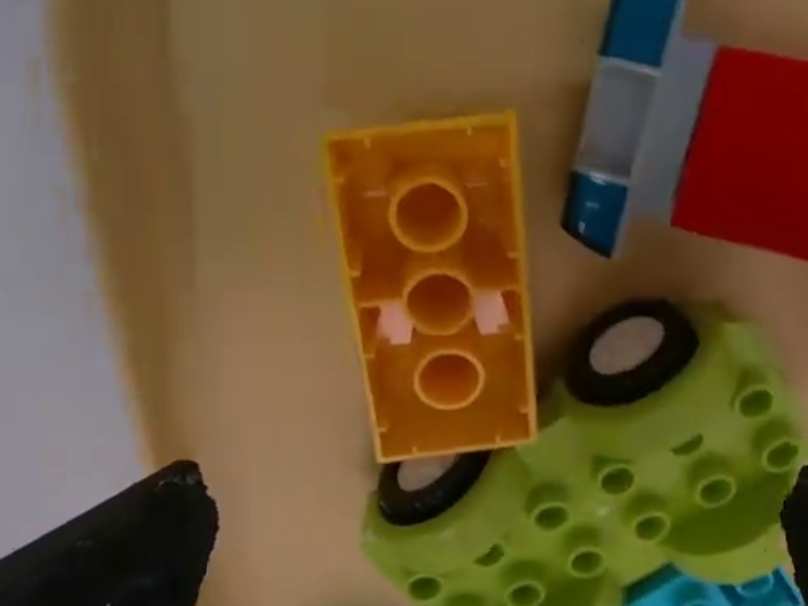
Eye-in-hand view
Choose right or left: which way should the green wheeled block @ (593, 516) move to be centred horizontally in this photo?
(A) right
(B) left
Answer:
(B)
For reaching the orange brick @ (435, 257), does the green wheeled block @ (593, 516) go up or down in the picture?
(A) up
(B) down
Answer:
(A)
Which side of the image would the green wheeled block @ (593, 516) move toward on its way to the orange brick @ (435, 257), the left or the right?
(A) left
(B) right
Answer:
(A)
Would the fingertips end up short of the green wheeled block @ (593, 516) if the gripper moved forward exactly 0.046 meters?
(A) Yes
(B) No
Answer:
(B)
